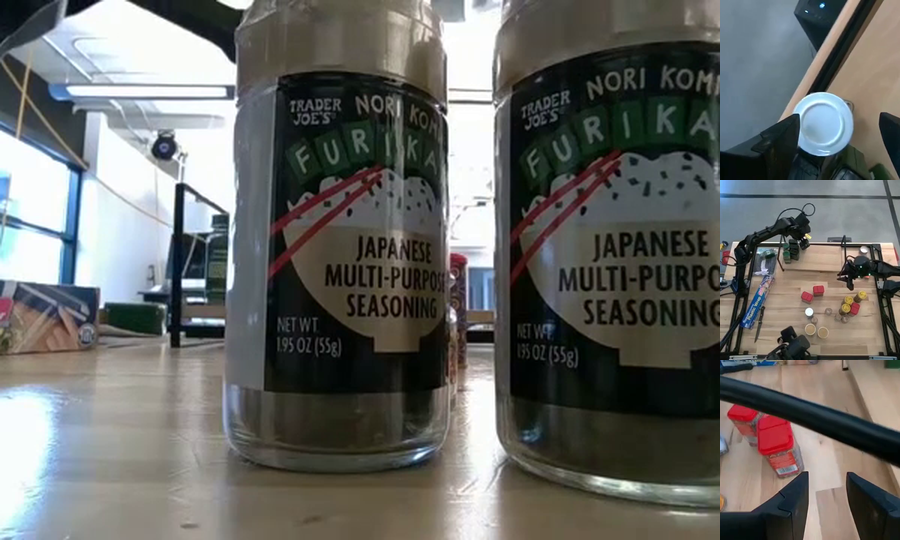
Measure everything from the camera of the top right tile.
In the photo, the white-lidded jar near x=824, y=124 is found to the left of the gripper.
